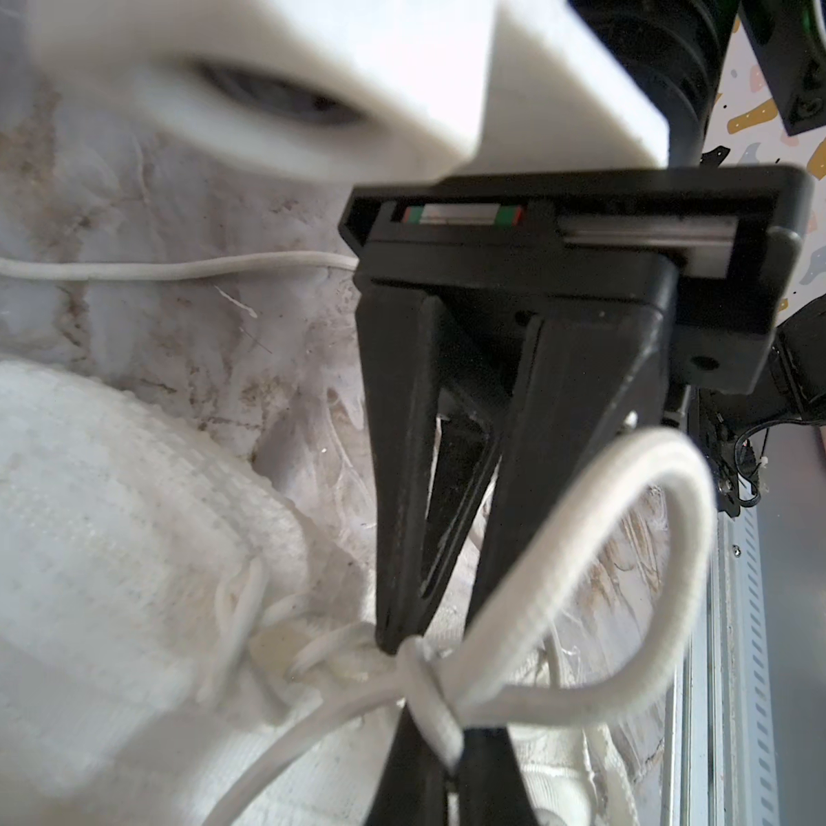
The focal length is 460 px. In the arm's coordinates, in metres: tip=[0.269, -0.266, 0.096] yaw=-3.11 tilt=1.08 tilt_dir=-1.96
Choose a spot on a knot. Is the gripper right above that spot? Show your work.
Knot: at (427, 690)
Spot straight below the gripper: (451, 692)
Gap right in the image ~ -0.017 m
Gap up in the image ~ 0.001 m
Image right, in the arm's axes = (cos(yaw), sin(yaw)) = (cos(-3.11), sin(-3.11)) = (-1.000, -0.032)
Image up, in the arm's axes = (-sin(yaw), cos(yaw)) = (0.032, -1.000)
Move = gap right * image right + gap up * image up = -0.017 * (-1.000, -0.032) + 0.001 * (0.032, -1.000) = (0.017, 0.000) m
New position = tip + move = (0.269, -0.266) + (0.017, 0.000) = (0.286, -0.266) m
Distance to move = sqrt(0.017**2 + 0.000**2) = 0.017 m
Lined up (within 0.02 m)? 0.017 < 0.02, so yes
